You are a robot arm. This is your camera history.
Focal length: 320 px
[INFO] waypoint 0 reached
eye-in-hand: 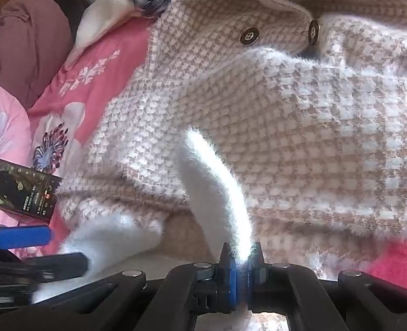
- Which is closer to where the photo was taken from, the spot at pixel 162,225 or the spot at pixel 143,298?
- The spot at pixel 143,298.
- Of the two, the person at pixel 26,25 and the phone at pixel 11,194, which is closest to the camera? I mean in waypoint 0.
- The phone.
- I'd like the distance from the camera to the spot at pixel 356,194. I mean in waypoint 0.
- 18.5 cm.
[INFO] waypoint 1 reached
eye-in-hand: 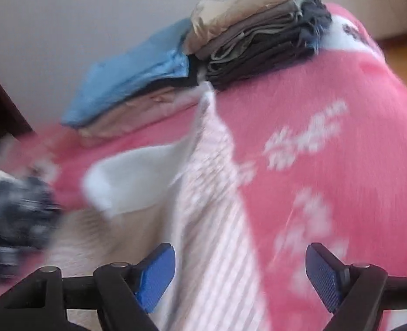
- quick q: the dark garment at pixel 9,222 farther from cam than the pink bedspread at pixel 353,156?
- Yes.
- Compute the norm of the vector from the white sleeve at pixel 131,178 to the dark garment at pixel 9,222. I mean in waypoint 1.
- 24.2 cm.
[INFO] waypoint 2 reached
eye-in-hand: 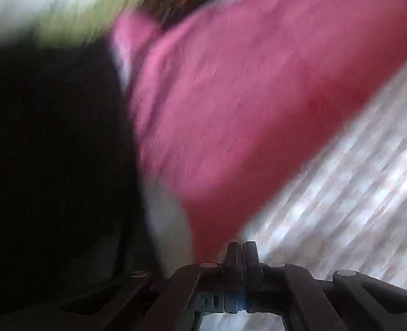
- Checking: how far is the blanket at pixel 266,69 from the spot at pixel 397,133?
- 10.7 cm.
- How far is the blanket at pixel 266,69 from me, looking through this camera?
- 23.2 cm.
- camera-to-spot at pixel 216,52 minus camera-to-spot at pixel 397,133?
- 8.7 cm.
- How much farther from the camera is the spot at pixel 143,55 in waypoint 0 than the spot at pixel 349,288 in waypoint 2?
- 45.8 cm.
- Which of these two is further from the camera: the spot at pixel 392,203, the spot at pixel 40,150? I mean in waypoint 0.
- The spot at pixel 40,150.
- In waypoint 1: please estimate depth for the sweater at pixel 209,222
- 29.9 cm.
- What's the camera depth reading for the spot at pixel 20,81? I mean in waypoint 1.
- 166.5 cm.
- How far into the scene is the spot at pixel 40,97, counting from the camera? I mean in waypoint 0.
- 70.4 cm.
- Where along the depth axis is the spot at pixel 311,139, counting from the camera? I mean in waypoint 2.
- 19.8 cm.
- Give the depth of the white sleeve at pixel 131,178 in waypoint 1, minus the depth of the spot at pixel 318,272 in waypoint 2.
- 26.6 cm.
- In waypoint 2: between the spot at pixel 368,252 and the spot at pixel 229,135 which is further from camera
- The spot at pixel 229,135.
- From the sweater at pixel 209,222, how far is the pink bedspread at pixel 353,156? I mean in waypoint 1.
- 15.7 cm.
